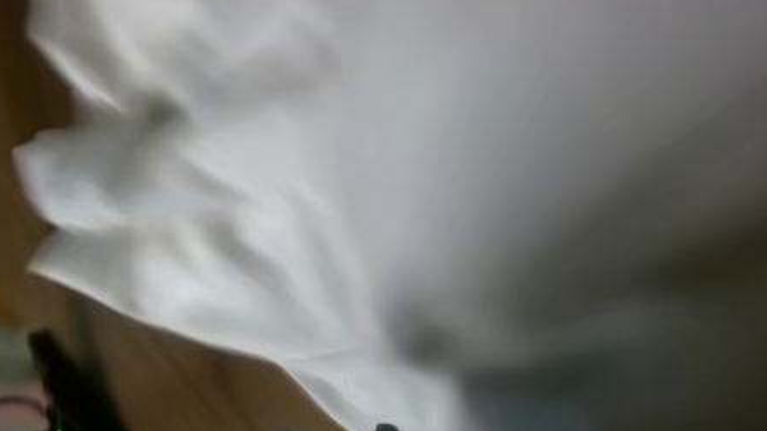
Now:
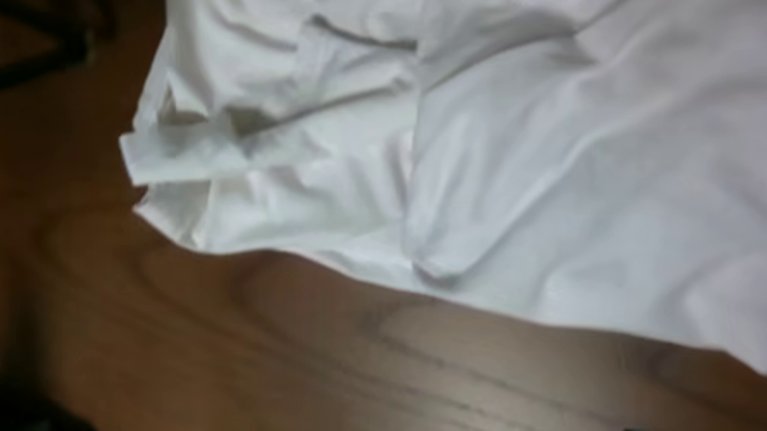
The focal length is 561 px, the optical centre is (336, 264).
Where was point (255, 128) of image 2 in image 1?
[162, 136]
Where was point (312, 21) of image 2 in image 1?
out of view
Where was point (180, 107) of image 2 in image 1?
[84, 97]
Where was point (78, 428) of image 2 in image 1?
out of view
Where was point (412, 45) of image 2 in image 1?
out of view
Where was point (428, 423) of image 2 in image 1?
out of view
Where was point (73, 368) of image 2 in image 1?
[120, 391]
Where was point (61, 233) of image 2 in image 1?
hidden
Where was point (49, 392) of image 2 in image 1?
[112, 405]
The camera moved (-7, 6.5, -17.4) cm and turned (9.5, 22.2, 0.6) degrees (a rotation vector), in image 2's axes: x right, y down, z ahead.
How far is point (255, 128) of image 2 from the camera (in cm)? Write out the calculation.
Same point in image 1: (162, 136)
Lens distortion: small
Without the rotation = (162, 136) rotated by (-9.5, -22.2, -0.6) degrees = (-117, 218)
Parallax in x = -117 - 255 = -372 px
Pixels from centre = -117 - 336 = -453 px
Depth = (focal length * move right - pixels from centre * move ahead) / parallax = (561 * (-7) - (-453) * (-17.4)) / (-372) = (-3927 - 7882.2) / (-372) = -11809.2 / (-372) = 31.7 cm
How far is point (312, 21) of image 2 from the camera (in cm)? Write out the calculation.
Same point in image 1: out of view, so can't triangulate
Estimated depth ≈ 28.9 cm
